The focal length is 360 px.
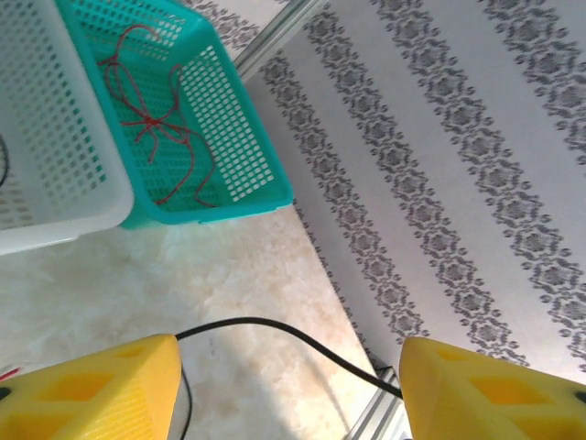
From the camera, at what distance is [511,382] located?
7.1 cm

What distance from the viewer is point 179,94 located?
0.603 m

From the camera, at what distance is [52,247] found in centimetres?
36.0

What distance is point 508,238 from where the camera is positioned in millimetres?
595

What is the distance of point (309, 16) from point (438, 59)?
27.5 centimetres

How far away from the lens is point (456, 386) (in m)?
0.066

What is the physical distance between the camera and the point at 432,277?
672mm

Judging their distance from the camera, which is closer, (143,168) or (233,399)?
(233,399)

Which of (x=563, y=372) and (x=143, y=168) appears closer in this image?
(x=143, y=168)

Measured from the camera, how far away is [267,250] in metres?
0.611

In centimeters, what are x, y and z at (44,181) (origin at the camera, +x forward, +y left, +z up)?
(35.8, 24.4, 4.2)

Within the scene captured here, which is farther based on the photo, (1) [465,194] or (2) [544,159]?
(1) [465,194]

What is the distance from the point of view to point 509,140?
574 millimetres

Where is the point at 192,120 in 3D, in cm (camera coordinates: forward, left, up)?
(59.7, 15.6, 17.0)

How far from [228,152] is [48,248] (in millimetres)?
299

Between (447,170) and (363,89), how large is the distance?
223 mm

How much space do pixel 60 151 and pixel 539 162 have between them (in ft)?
2.133

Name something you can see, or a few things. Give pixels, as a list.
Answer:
- black cable (275, 324)
- white basket (55, 215)
